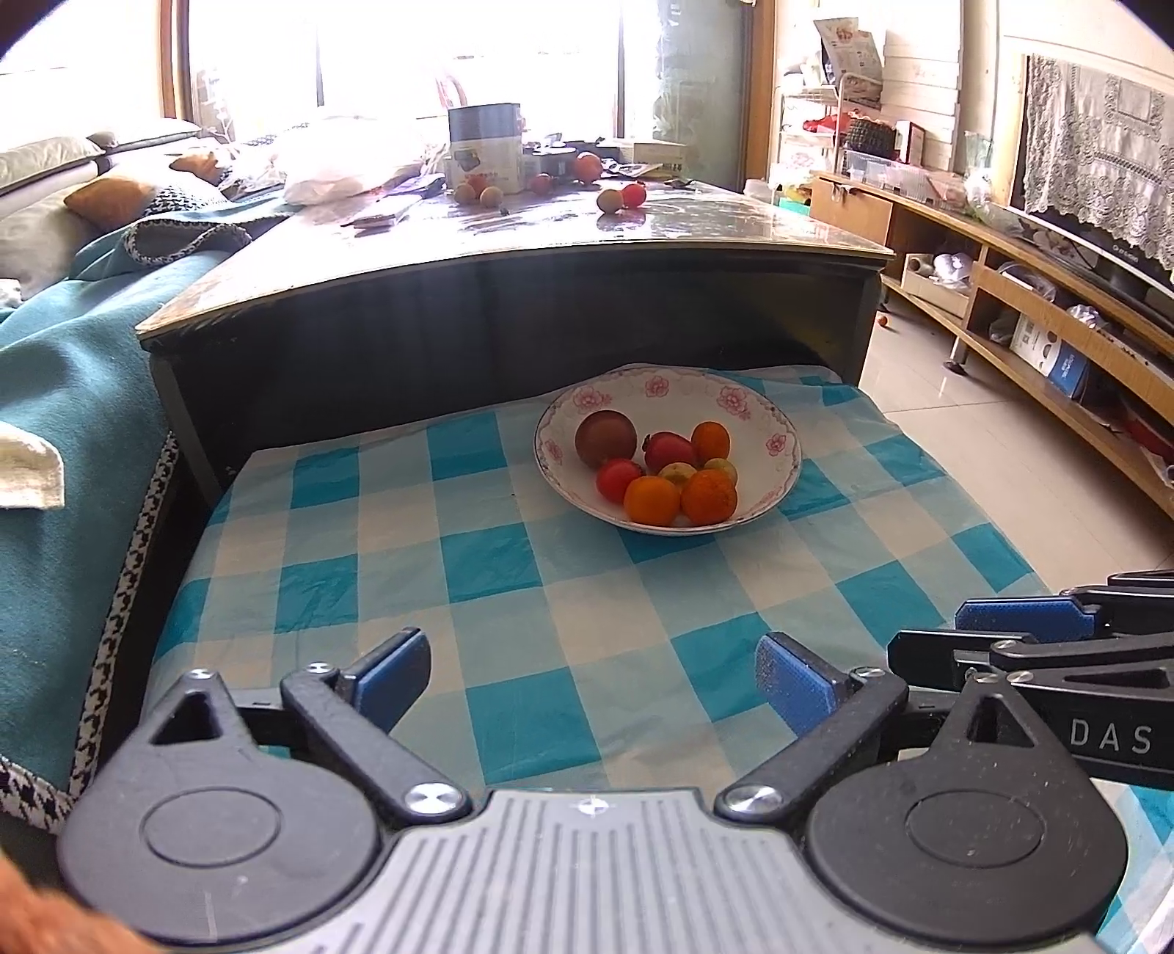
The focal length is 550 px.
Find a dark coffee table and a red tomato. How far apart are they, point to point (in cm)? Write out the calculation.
Dark coffee table: at (514, 243), depth: about 34.3 cm
Red tomato: at (617, 478), depth: about 33.4 cm
Difference across the image: about 17.8 cm
Depth difference = 34.3 - 33.4 = 0.9 cm
Distance = sqrt(difference across the image^2 + depth difference^2) = sqrt(17.8^2 + 0.9^2) = 17.8 cm
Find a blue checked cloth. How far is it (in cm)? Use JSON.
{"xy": [514, 558], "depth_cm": 32.2}
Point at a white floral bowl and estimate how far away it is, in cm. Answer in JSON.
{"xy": [742, 404], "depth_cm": 39.2}
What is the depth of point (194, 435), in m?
0.357
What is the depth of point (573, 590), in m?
0.305
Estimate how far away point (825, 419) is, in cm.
41.9
